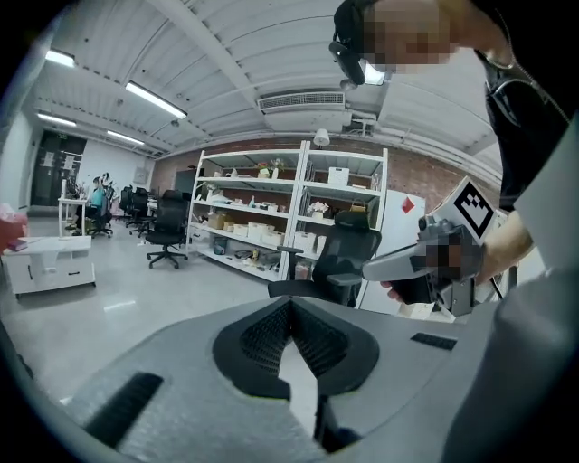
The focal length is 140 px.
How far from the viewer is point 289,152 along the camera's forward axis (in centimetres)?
166.5

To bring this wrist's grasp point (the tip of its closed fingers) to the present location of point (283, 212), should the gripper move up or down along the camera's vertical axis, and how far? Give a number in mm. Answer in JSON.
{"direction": "up", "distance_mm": 267}

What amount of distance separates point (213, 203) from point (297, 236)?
1.50 meters

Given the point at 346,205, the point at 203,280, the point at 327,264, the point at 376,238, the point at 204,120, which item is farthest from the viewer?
the point at 204,120

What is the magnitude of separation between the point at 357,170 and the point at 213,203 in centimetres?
230.0

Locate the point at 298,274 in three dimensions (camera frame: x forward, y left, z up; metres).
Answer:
(1.685, -0.149, -0.591)

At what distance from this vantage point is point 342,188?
146.9cm

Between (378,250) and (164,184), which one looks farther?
(164,184)

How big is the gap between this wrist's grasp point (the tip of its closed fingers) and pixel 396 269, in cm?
11.7

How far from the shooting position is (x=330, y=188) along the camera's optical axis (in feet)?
5.01

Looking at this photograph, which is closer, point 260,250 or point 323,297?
point 323,297

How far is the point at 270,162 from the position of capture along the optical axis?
2.15m

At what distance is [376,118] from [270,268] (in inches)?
112.20

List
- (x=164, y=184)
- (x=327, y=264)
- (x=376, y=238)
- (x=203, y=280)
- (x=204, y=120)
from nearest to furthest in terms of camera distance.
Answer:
(x=376, y=238) → (x=327, y=264) → (x=203, y=280) → (x=204, y=120) → (x=164, y=184)

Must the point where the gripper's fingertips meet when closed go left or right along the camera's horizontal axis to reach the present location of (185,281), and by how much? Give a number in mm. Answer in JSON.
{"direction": "left", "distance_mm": 1294}

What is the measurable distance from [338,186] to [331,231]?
0.60m

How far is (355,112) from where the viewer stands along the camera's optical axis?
153.1 cm

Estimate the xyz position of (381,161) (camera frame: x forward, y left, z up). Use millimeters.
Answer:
(1309, -1096, 784)

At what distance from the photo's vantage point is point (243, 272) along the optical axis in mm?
2120

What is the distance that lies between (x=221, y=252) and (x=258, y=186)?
4.341ft

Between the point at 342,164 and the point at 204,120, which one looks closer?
the point at 342,164

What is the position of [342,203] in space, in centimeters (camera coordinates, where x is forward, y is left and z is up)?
(202.4, -86.2, 39.9)

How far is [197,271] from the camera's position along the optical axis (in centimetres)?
175.9

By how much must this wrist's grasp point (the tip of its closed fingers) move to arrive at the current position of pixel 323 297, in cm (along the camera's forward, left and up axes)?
(80.5, -25.6, -45.0)

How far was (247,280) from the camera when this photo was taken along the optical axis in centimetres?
187.0

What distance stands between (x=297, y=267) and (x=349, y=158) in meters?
1.53

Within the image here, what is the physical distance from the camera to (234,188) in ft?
8.83
